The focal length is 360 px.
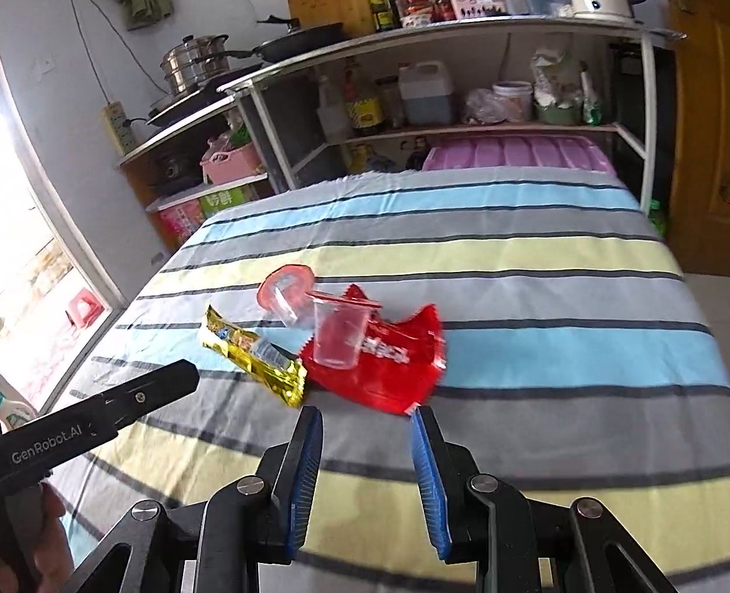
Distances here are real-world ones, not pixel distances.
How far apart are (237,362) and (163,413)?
8.1 cm

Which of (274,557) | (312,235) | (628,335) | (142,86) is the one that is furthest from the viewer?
(142,86)

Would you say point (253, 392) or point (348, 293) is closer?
point (253, 392)

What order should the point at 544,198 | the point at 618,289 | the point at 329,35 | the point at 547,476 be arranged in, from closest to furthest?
the point at 547,476 < the point at 618,289 < the point at 544,198 < the point at 329,35

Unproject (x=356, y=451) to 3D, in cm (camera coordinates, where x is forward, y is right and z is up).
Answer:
(17.5, -0.5, -8.1)

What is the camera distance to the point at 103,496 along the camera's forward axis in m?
0.179

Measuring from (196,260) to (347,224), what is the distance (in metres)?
0.210

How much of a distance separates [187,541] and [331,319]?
15.8cm

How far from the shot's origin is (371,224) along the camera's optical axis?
13.94 inches

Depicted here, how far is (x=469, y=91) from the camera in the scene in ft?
3.127

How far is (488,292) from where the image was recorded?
239 mm

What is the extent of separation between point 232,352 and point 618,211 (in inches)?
14.15

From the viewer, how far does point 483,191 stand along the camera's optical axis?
35.1 cm

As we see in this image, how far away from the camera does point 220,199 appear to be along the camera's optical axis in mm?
1193

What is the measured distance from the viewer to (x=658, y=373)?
14.9 cm

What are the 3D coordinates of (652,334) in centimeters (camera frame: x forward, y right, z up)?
(16.9, 18.1, -1.8)

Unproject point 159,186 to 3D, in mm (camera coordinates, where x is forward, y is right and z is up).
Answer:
(1245, -841, 475)

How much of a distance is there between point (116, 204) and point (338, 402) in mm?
1423

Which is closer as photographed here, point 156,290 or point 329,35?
point 156,290

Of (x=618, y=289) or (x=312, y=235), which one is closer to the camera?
(x=618, y=289)

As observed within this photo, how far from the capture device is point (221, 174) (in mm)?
1042

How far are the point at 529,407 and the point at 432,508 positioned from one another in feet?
0.373

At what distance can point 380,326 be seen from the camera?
0.217 metres
